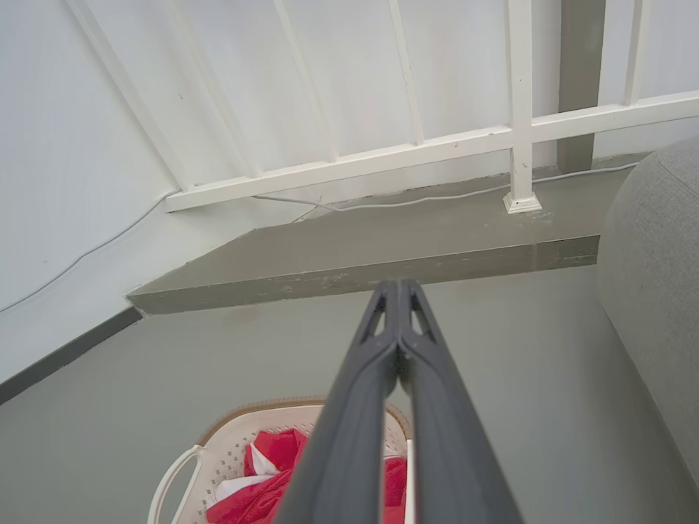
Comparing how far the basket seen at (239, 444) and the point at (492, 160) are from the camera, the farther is the point at (492, 160).
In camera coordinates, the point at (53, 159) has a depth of 78.6 centimetres.
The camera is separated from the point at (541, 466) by 42.8 centimetres.
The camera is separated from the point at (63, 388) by 86.4 centimetres.
